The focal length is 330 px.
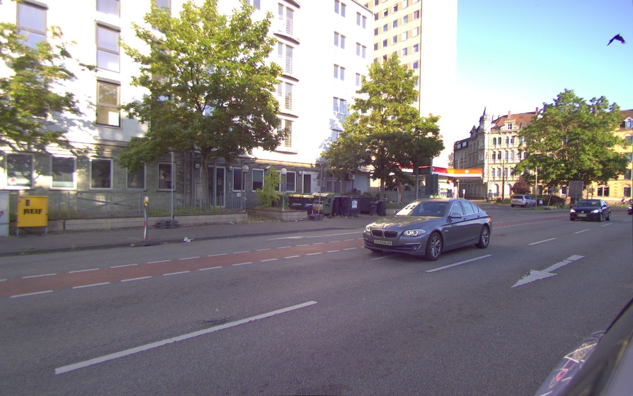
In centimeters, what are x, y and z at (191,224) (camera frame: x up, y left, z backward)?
(-126, 524, -1421)

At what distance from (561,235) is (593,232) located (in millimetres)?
2021

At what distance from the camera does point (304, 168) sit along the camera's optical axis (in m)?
26.4

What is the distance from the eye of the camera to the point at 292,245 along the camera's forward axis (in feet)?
32.7

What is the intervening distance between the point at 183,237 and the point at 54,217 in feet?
16.0

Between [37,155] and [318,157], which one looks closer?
[37,155]

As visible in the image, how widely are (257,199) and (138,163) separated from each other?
675cm

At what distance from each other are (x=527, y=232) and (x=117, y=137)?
20.1m

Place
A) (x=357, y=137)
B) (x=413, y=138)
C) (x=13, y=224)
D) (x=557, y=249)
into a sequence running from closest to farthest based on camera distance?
(x=557, y=249) < (x=13, y=224) < (x=413, y=138) < (x=357, y=137)

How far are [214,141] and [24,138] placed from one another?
23.4 ft

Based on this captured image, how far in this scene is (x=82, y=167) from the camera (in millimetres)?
16370

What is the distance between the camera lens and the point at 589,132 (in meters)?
43.1

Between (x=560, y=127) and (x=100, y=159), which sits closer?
(x=100, y=159)

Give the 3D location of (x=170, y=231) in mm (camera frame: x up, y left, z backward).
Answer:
(-1350, 5407, -12497)

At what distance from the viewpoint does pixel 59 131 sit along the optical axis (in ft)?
42.7

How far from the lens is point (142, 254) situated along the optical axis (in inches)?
329

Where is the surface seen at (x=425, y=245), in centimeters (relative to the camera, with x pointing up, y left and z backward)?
(-112, -258, -749)

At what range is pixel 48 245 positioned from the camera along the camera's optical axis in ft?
30.4

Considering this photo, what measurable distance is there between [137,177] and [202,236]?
9.07 metres

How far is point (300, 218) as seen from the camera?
59.6ft

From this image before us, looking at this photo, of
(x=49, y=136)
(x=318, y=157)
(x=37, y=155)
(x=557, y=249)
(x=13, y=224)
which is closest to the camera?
(x=557, y=249)

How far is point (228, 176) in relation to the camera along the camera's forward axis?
859 inches
